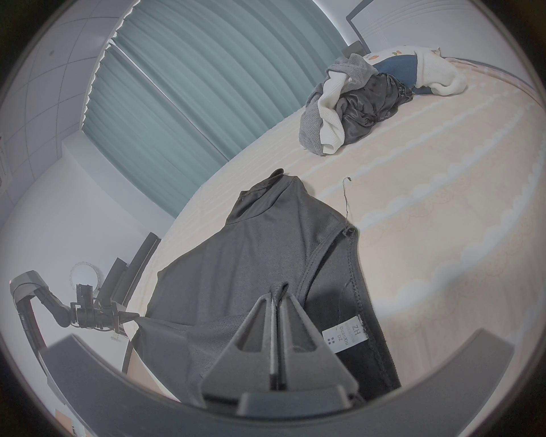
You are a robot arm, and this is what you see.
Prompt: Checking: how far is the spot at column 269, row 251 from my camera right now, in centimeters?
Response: Approximately 19.0 cm.

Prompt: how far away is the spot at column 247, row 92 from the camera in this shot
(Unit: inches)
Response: Close to 43.7 in.

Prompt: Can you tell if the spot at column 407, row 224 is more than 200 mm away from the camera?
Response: No

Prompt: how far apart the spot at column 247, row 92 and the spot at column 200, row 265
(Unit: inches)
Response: About 59.7 in apart.

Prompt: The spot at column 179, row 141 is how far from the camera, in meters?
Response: The spot at column 179, row 141 sits about 1.427 m away.

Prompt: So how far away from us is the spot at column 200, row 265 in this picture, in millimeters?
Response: It's 291 mm away.

